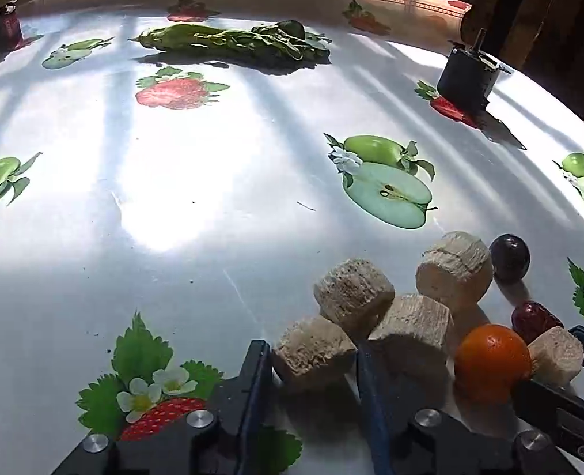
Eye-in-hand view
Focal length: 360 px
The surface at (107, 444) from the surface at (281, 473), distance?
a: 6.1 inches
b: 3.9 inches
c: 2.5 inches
c
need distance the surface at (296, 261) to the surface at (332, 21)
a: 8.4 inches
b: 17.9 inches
b
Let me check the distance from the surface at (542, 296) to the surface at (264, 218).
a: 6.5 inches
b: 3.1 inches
a
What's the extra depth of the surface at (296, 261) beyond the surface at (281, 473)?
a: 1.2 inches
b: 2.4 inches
b
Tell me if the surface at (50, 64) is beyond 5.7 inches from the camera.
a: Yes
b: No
a
